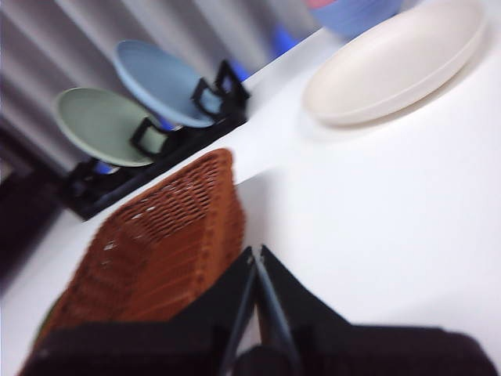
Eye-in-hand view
To bring the tool in line with the cream plate near [395, 59], nudge it right.
In the pointing direction, the distance still to close between the jaws and the cream plate near [395, 59] is 33.4 cm.
In the gripper's frame, the cream plate near [395, 59]'s up/down displacement from the approach line is 6.1 cm up.
